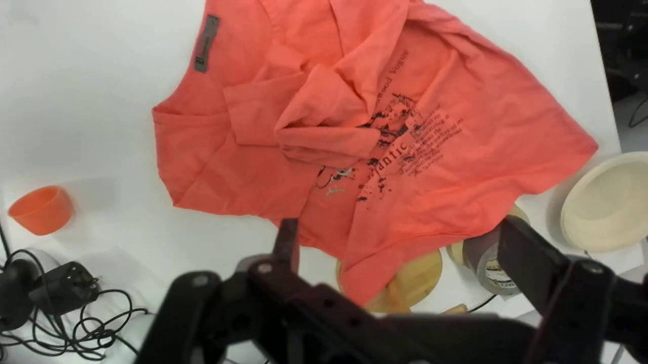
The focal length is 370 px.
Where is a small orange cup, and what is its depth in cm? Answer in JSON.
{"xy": [41, 210], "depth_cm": 44.8}
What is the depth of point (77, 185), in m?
0.489
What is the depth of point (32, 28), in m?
0.407
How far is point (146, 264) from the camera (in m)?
0.545
